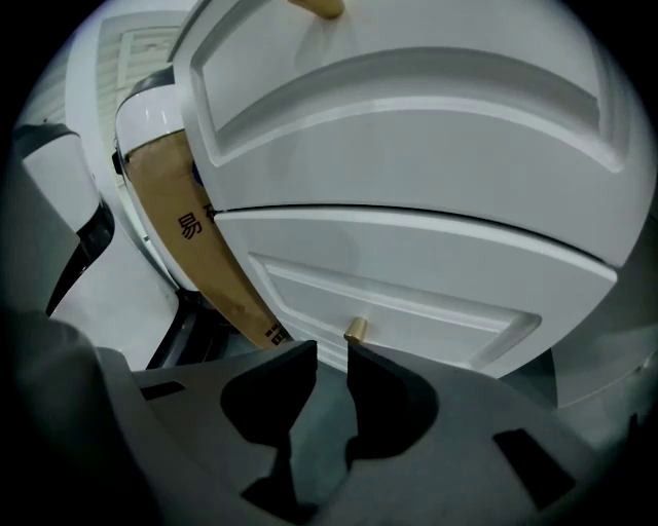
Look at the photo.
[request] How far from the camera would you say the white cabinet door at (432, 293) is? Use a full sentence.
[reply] From where the picture was taken, the white cabinet door at (432, 293) is about 9.1 centimetres away.
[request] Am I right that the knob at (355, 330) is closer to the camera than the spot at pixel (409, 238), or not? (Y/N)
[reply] N
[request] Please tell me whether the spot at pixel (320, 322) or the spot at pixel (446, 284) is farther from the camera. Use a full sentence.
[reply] Between the spot at pixel (446, 284) and the spot at pixel (320, 322), the one that lies farther from the camera is the spot at pixel (320, 322).
